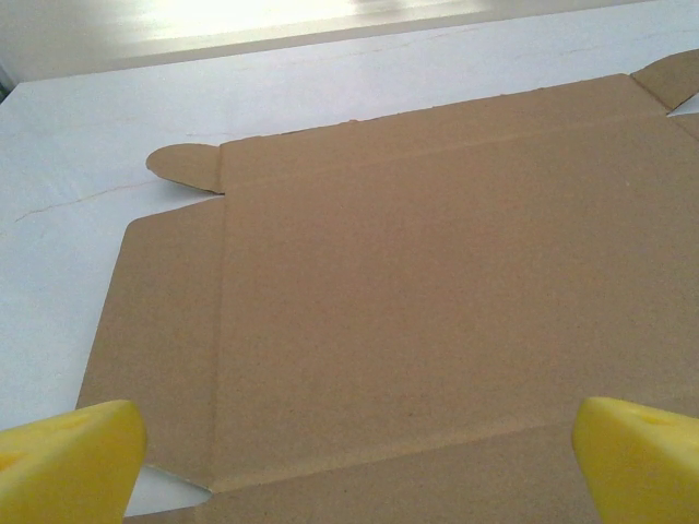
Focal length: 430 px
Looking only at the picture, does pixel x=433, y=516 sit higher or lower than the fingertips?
In the picture, pixel x=433, y=516 appears lower than the fingertips.
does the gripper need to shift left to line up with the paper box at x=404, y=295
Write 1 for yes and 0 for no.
0
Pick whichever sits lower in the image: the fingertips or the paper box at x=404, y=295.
The fingertips are lower in the image.
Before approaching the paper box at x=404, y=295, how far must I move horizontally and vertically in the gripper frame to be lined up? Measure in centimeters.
It's 2.2 cm to the right and 2.5 cm down in the gripper's frame.
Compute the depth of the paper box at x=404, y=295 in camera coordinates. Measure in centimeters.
The depth is 19.1 cm.
